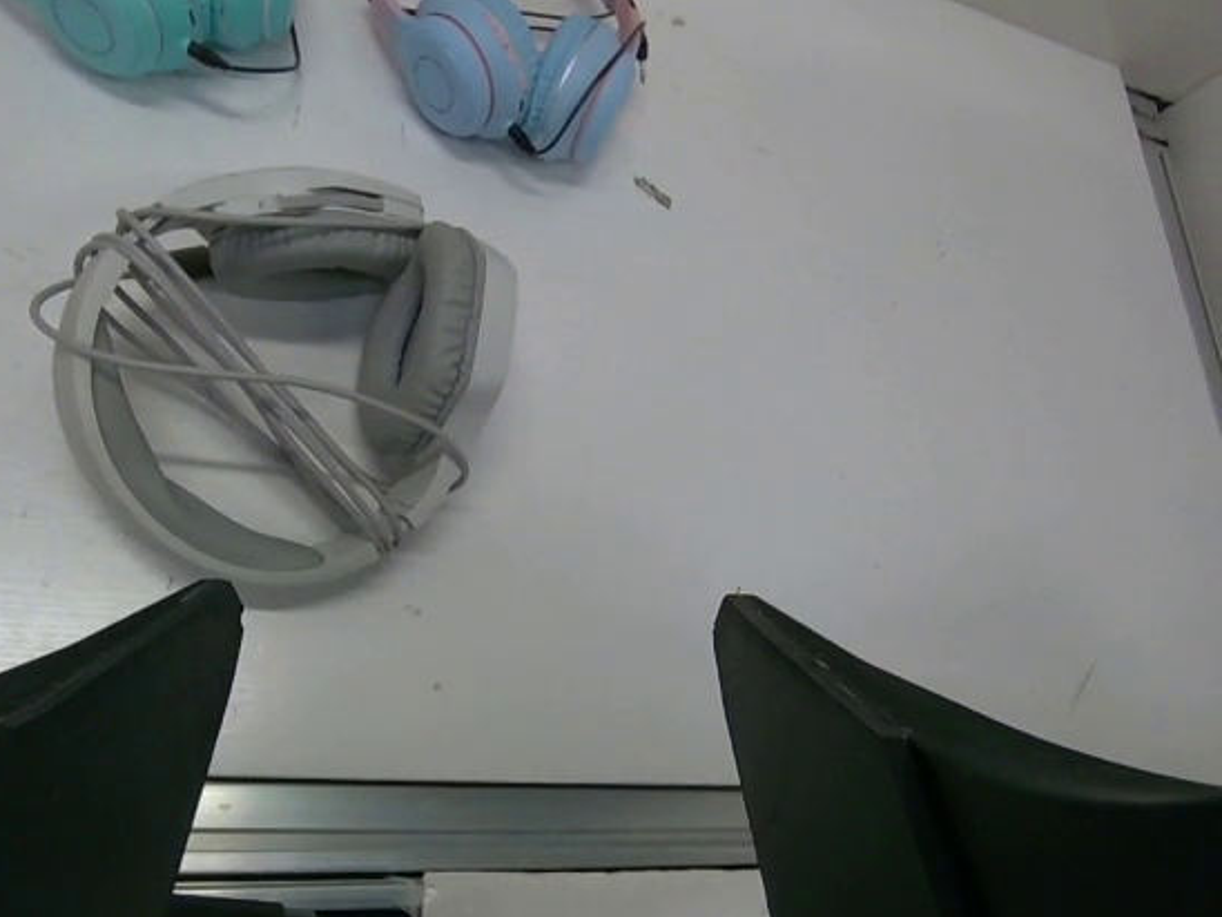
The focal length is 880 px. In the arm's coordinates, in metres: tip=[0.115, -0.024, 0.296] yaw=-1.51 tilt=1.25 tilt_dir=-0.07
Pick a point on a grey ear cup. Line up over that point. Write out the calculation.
Grey ear cup: pixel (268, 264)
Where the gripper would land: (275, 736)
Offset right in the picture ≈ -0.032 m
Offset up in the picture ≈ 0.203 m
Picture right, in the arm's axes = (cos(yaw), sin(yaw)) = (cos(-1.51), sin(-1.51)) = (0.061, -0.998)
Picture up, in the arm's axes = (-sin(yaw), cos(yaw)) = (0.998, 0.061)
Move = offset right × picture right + offset up × picture up = -0.032 × (0.061, -0.998) + 0.203 × (0.998, 0.061) = (0.201, 0.044) m
Goal = tip + move = (0.115, -0.024) + (0.201, 0.044) = (0.316, 0.020) m
Length of the move = √(0.201² + 0.044²) = 0.206 m
Lined up to begin with (within 0.02 m)? 0.206 ≥ 0.02, so no
